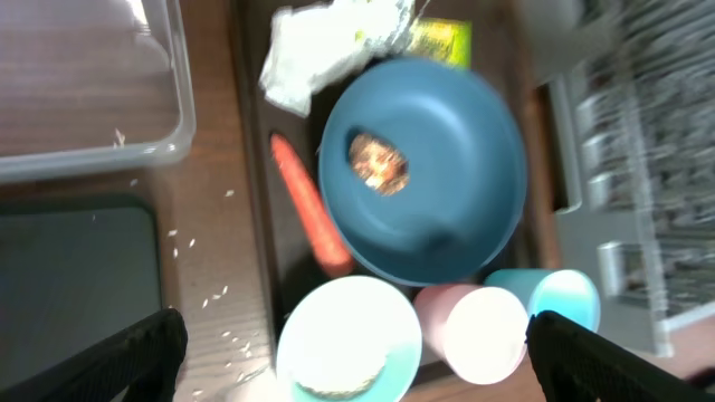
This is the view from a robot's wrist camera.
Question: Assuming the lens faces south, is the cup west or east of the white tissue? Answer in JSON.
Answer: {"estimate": "west"}

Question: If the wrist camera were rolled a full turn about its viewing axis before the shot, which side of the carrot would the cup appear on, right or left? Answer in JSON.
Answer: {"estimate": "right"}

